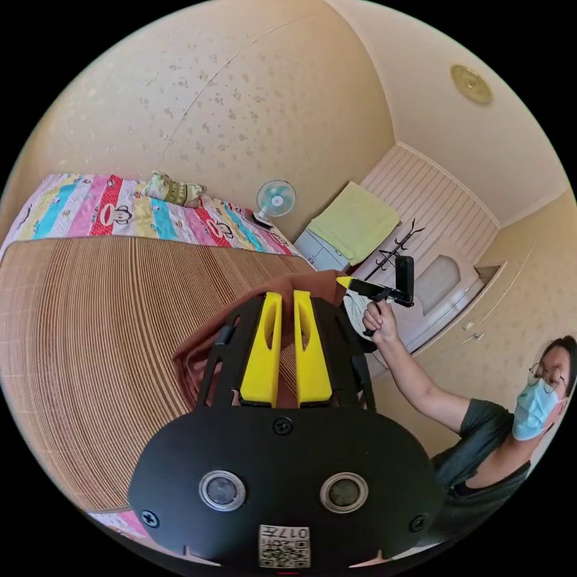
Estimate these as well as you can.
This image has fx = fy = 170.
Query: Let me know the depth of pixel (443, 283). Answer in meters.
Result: ~1.84 m
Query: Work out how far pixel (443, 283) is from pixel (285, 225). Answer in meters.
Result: ~2.41 m
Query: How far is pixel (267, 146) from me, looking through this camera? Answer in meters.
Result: ~1.17 m
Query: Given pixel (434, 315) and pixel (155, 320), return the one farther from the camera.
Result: pixel (434, 315)
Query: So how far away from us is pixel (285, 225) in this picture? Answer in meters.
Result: ~2.14 m
